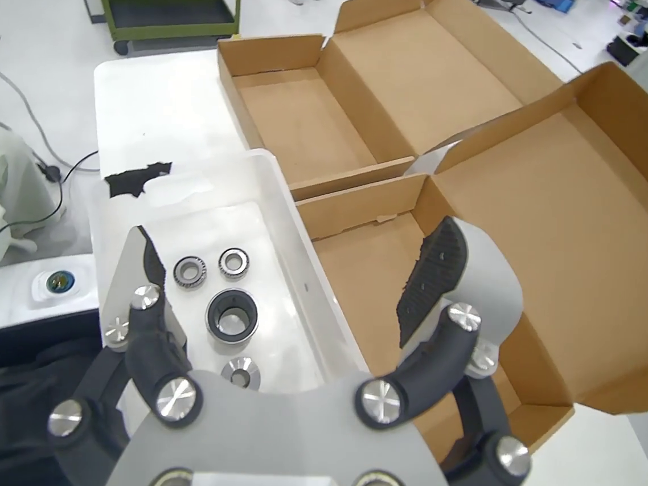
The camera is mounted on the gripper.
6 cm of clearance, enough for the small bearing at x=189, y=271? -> yes
